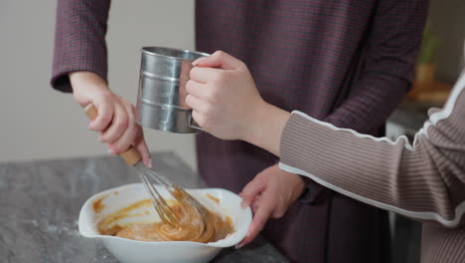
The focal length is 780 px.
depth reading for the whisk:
1.15 meters
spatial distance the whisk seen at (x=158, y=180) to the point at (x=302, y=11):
0.36 meters
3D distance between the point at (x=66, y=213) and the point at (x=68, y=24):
0.29 meters
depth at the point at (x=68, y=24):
1.22 meters
